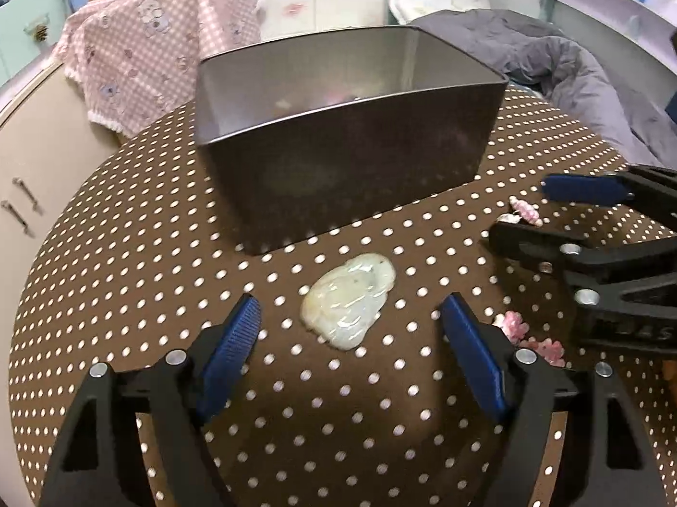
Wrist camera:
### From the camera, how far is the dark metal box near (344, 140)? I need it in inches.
4 inches

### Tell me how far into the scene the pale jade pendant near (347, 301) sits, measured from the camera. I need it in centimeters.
12 centimeters

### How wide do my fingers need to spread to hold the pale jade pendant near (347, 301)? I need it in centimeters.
3 centimeters

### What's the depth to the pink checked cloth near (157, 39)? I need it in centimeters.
57 centimeters

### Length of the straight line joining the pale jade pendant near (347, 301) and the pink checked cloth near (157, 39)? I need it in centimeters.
89 centimeters

